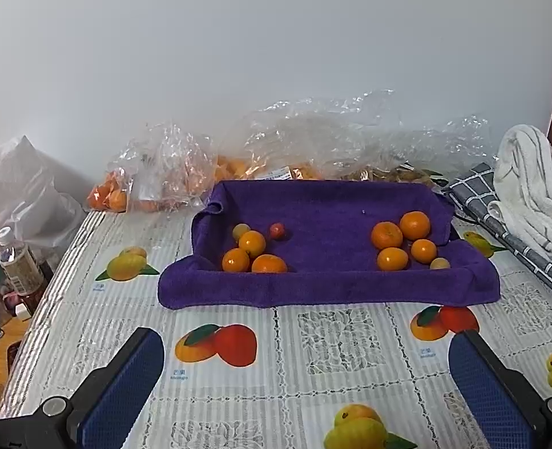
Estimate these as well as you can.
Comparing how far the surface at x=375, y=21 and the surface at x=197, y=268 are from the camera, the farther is the surface at x=375, y=21.
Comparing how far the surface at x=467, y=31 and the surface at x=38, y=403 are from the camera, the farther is the surface at x=467, y=31.
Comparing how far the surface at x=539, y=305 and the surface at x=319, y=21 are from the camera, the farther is the surface at x=319, y=21.
